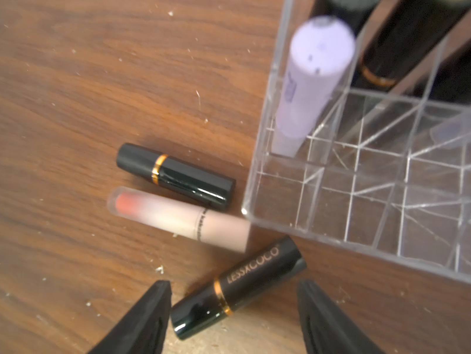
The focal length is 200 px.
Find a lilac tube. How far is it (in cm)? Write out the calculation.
Location: (312, 79)
Opposite edges: (284, 75), (330, 97)
Span in pixels = sqrt((330 - 284)^2 + (97 - 75)^2) = 51 px
Physical span: about 1.8 cm
Depth = focal length * physical span / span in pixels = 200 * 1.8 / 51 = 7.1 cm
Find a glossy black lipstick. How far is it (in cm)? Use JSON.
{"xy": [238, 288], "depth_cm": 10.9}
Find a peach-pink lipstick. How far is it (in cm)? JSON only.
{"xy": [181, 218], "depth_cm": 12.3}
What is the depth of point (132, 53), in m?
0.181
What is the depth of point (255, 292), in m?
0.110
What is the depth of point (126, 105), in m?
0.170
